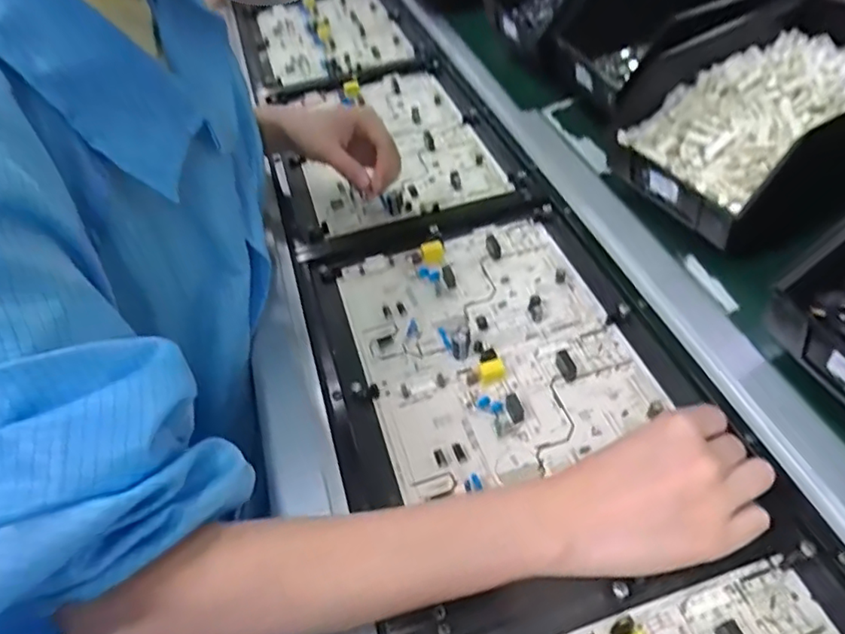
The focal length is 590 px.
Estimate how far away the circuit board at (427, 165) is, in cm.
68.0
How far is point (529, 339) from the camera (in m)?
0.465
